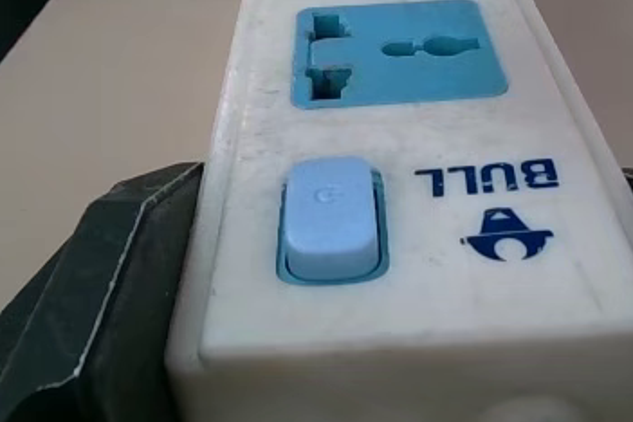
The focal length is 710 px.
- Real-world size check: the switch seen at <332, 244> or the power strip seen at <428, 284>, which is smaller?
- The switch
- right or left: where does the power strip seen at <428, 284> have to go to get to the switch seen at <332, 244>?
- Left
